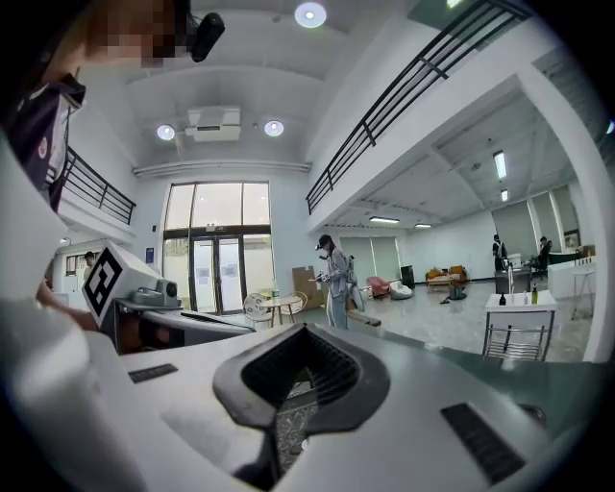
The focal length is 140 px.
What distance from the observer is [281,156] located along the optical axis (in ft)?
14.315

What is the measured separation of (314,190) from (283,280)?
288.1 cm

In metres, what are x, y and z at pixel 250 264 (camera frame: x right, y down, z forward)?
(-1.729, 0.411, 4.212)

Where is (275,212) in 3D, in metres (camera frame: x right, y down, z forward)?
(-1.015, -1.209, 4.432)

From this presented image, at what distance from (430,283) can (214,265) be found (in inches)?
285.48

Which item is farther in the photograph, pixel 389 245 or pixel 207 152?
pixel 389 245

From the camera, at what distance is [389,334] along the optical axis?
189.9cm

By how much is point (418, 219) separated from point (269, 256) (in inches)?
205.92

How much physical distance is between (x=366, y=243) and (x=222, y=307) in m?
5.380

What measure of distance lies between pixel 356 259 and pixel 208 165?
586.1 centimetres

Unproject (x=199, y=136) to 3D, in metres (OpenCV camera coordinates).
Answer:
(-3.085, -3.265, 2.924)

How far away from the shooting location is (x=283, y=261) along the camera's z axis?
430.0 centimetres

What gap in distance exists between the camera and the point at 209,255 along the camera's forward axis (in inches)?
152.64

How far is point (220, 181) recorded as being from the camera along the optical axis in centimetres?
404.0

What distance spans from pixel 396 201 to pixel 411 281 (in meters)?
3.720

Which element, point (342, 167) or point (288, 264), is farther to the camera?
point (288, 264)

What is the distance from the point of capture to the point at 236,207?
4.220m

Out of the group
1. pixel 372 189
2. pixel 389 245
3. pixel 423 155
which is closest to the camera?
pixel 423 155

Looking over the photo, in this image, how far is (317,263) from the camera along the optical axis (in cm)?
457.8

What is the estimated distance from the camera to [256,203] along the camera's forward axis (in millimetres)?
4438

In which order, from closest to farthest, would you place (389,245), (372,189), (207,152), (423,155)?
(423,155), (372,189), (207,152), (389,245)

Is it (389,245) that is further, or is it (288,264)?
(389,245)

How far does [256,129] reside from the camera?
11.583 feet
